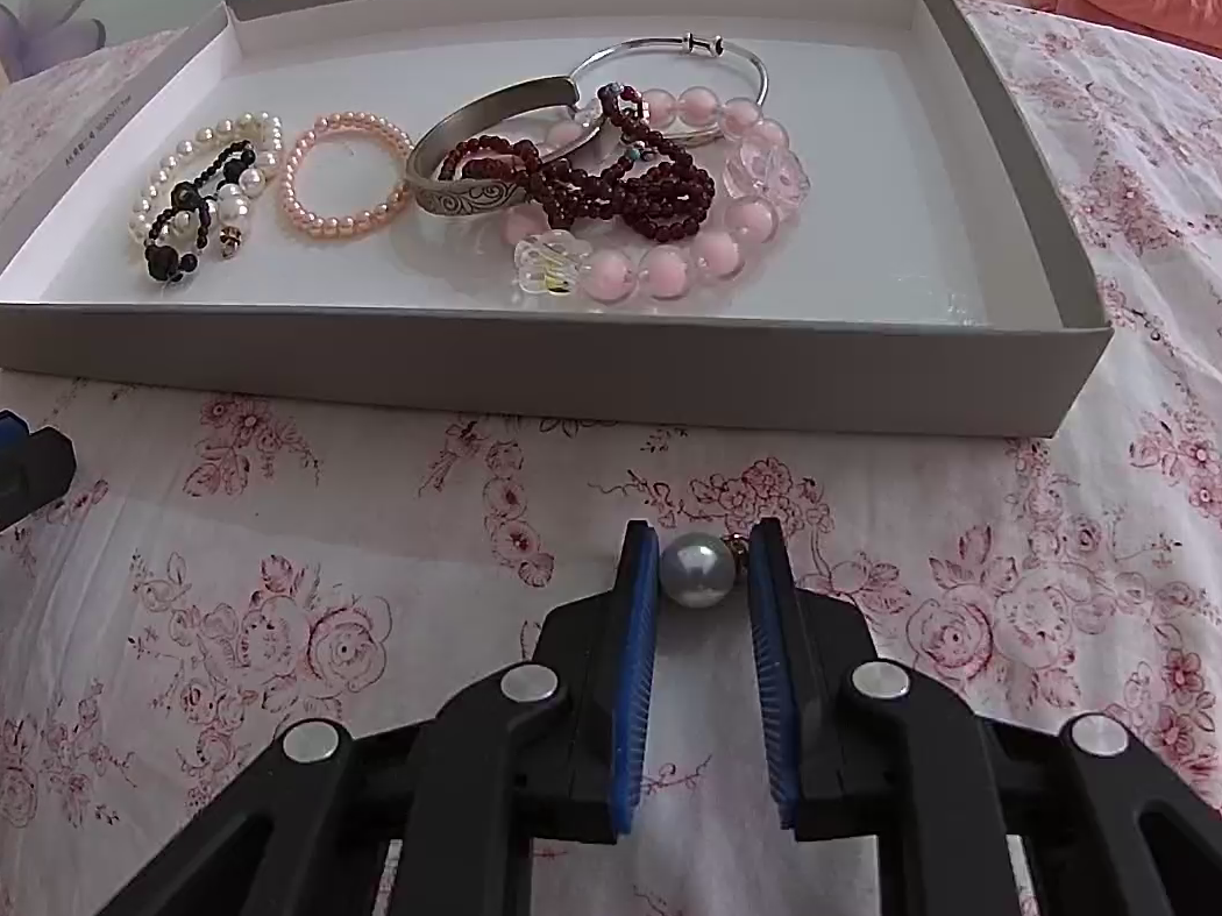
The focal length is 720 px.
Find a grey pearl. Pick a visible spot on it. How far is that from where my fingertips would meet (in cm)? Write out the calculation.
Where the fingertips would meet: pixel (710, 564), depth ≈ 12.9 cm
Grey pearl: pixel (695, 568), depth ≈ 11.5 cm
Ahead = object depth - fingertip depth = 11.5 - 12.9 = -1.4 cm
Right of the fingertips ≈ -0.3 cm
Down from the fingertips ≈ -0.3 cm
Straight-line distance = √(ahead² + right² + down²) = √((-1.4)² + (-0.3)² + (-0.3)²) = 1.5 cm
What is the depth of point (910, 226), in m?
0.18
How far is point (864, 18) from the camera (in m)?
0.26
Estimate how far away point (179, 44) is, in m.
0.23
